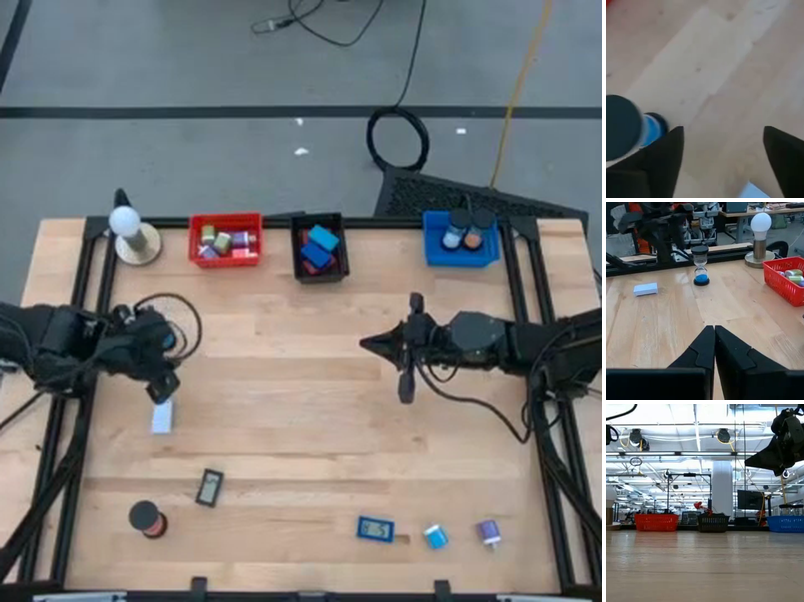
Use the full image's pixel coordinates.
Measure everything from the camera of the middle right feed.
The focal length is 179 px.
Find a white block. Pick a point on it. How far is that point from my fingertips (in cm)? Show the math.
Where the fingertips would meet: at (713, 332), depth ≈ 10.9 cm
White block: at (645, 289), depth ≈ 47.1 cm
Ahead = object depth - fingertip depth = 47.1 - 10.9 = 36.2 cm
Right of the fingertips ≈ -14.4 cm
Down from the fingertips ≈ -5.3 cm
Total distance = √(ahead² + right² + down²) = √(36.2² + (-14.4)² + (-5.3)²) = 39.3 cm
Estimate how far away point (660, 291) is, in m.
0.488
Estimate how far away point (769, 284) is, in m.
0.467
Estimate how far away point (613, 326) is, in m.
0.379
